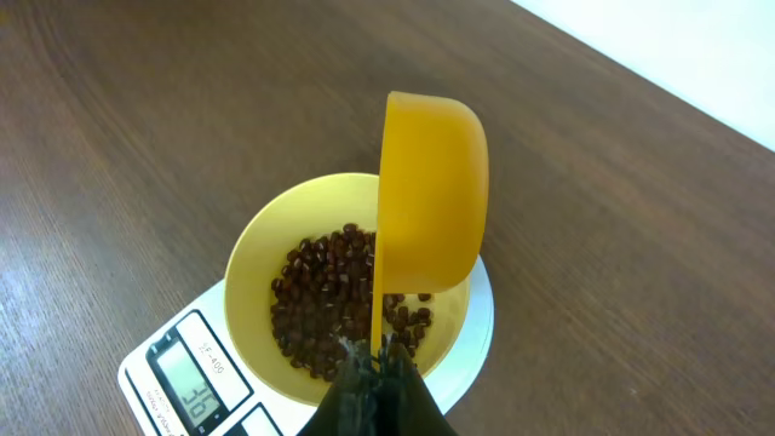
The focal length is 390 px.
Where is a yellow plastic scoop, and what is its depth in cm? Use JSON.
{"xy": [434, 173], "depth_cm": 11.0}
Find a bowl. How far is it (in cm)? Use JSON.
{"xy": [332, 200], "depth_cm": 23.1}
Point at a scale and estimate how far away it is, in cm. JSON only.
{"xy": [195, 394], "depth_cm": 22.8}
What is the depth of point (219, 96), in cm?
37.3
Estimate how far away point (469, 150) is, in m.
0.113
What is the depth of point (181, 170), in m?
0.331
